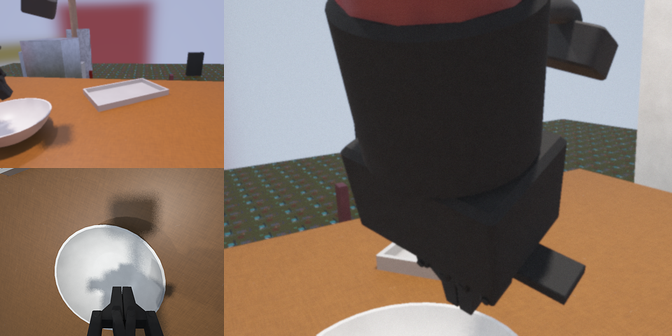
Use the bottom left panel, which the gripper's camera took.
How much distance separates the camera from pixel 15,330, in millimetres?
333

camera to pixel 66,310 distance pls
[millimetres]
279

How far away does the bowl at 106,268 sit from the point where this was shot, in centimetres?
23.0

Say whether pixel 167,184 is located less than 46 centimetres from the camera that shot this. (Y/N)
Y.

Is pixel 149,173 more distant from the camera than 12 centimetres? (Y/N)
Y.

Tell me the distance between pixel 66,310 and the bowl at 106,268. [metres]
0.128

